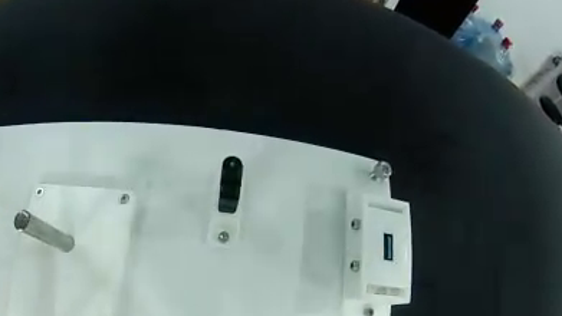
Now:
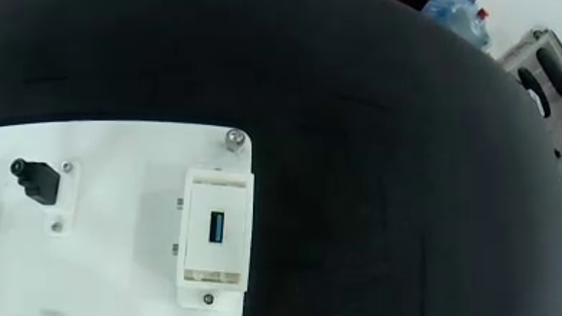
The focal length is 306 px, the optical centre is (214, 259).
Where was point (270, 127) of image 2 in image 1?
[393, 161]
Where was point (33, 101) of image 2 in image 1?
[163, 102]
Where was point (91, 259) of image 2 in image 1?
[258, 272]
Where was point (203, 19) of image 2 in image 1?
[323, 51]
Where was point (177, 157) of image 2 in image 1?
[333, 181]
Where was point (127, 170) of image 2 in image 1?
[289, 187]
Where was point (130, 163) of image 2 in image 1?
[291, 181]
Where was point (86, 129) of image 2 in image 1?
[241, 141]
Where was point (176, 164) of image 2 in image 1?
[333, 187]
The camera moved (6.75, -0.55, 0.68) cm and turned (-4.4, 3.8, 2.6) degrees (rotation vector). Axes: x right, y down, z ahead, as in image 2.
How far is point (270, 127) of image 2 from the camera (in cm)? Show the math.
Same point in image 1: (393, 161)
Lens distortion: too large to triangulate
Depth by eye ≈ 15.5 cm
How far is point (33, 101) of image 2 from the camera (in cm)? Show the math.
Same point in image 1: (163, 102)
Lens distortion: too large to triangulate
Depth by eye ≈ 14.7 cm
